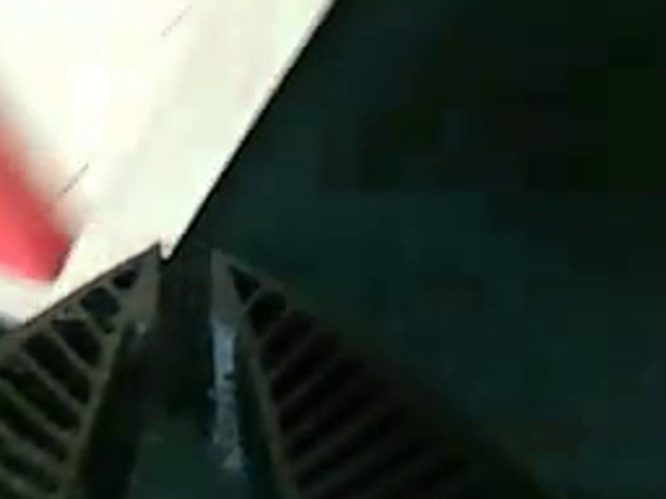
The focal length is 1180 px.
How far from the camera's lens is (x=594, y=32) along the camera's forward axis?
123 millimetres

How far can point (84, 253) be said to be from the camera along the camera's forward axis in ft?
0.507

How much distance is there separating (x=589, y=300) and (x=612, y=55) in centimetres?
3.9

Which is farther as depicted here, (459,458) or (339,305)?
(339,305)

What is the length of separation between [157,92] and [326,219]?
28 mm

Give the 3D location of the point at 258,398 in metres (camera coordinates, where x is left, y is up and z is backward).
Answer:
(0.007, -0.014, -0.110)

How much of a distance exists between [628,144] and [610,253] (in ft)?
0.060

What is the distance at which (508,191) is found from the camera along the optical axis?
0.141 m

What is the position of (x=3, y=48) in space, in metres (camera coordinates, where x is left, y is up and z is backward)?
(0.037, 0.023, -0.130)

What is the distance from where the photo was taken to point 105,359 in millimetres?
113

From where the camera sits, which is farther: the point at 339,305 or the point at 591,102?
the point at 339,305

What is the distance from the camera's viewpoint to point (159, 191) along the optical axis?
0.475 feet

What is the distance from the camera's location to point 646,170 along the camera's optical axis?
5.38 inches

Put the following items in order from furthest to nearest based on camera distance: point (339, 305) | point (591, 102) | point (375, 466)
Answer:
point (339, 305), point (591, 102), point (375, 466)

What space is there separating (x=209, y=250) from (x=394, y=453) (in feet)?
0.182

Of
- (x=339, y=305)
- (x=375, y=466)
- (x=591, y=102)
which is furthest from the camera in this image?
(x=339, y=305)

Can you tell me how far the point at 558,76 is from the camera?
12.8cm

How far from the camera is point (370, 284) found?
6.11 inches

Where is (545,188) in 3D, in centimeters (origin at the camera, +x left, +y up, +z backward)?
(-2.5, 0.7, -14.0)

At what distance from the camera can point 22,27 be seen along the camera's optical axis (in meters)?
0.127

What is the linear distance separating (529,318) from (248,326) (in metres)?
0.050
